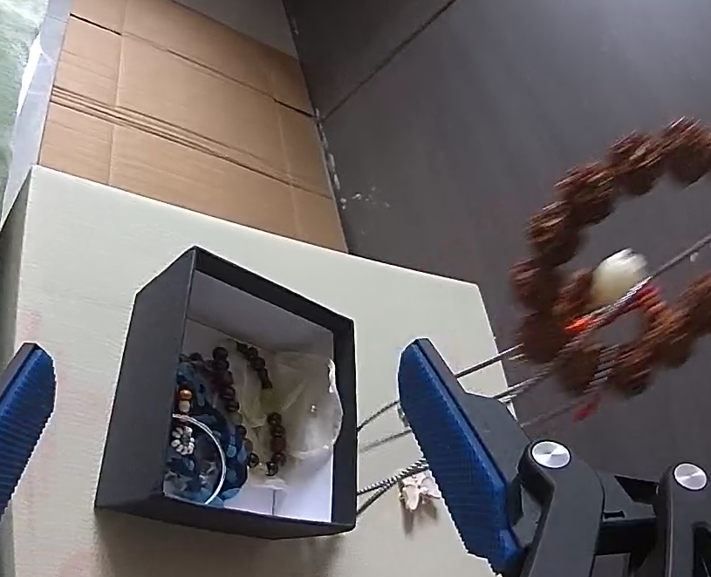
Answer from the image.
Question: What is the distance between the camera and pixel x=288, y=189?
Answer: 1166 millimetres

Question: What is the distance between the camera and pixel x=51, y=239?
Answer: 241 millimetres

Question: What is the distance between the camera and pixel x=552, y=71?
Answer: 920 millimetres

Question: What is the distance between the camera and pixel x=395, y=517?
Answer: 346 millimetres

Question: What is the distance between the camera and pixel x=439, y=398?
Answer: 104 millimetres

